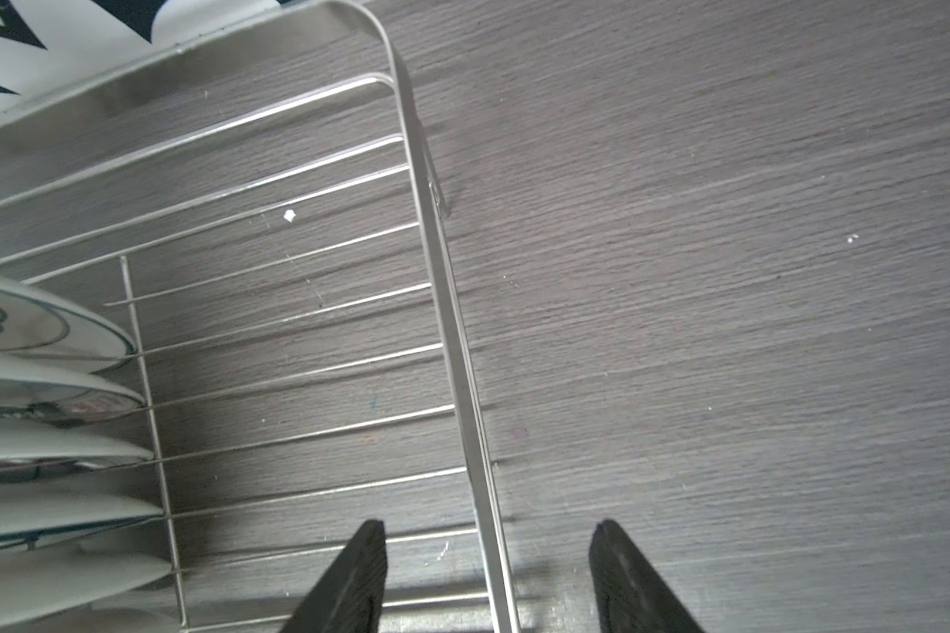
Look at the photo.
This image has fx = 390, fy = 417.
hmm, the dish rack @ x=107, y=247... left of my hand or right?
That's left.
Vertically, in the gripper's view, how far is the dish rack from the jaws' center line in millimetres?
Moving 5 mm up aligns it.
how much further does the gripper need to advance to be level with the dish rack
In millimetres, please.
Still 198 mm.
